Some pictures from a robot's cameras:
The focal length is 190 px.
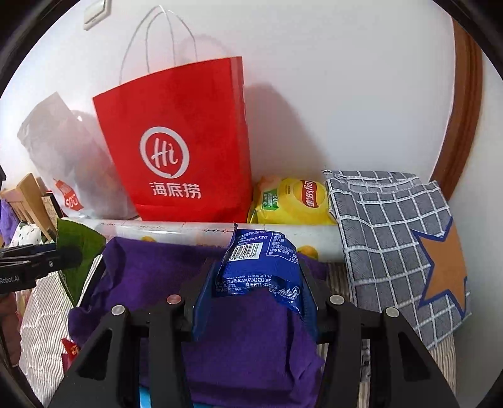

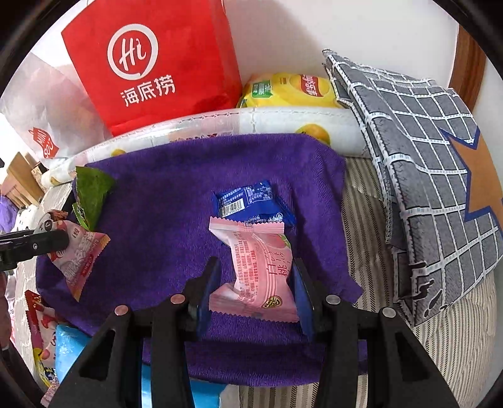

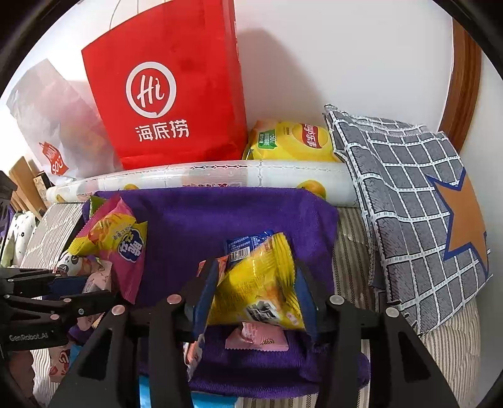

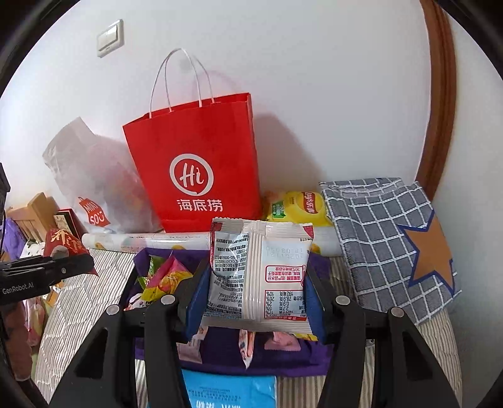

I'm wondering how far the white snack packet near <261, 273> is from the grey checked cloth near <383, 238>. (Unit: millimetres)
Close to 313 mm.
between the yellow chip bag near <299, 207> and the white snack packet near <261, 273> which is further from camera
The yellow chip bag, by depth.
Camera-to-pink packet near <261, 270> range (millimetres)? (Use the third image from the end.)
I'd say 97 mm.
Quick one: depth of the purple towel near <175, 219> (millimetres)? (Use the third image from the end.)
I'd estimate 177 mm.
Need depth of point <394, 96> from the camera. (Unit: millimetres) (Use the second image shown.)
171 mm.
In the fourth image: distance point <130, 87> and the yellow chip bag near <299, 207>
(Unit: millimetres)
About 482 mm apart.
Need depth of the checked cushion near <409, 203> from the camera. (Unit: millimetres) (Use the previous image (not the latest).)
Approximately 183 mm.
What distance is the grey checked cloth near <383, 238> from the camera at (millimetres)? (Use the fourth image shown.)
About 303 mm from the camera.
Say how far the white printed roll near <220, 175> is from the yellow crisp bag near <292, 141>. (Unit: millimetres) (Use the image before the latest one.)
Estimated: 131 mm.
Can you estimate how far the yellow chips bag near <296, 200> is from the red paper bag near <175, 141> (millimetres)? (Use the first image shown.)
Looks like 216 mm.
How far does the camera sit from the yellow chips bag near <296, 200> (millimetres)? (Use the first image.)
That's 330 mm.
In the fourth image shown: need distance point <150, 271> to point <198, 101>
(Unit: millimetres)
approx 327 mm
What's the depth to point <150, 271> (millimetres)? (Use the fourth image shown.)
Estimated at 286 mm.
